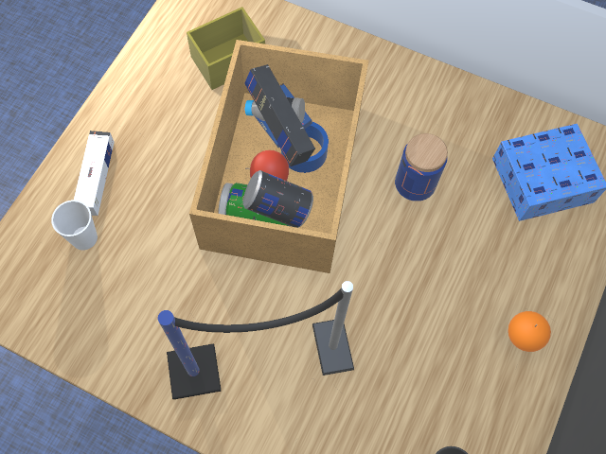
| the surface at (430, 79) depth estimate | 1.6 m |
| range to the surface at (90, 423) | 1.9 m |
| the surface at (313, 212) depth estimate | 1.5 m |
| spatial distance the cup @ (74, 222) to the jar @ (420, 166) | 0.7 m |
| camera range to the cup @ (74, 222) | 1.4 m |
| camera depth of the box @ (279, 115) | 1.4 m |
| the surface at (276, 58) depth | 1.5 m |
| the jar @ (420, 166) distance to camera | 1.4 m |
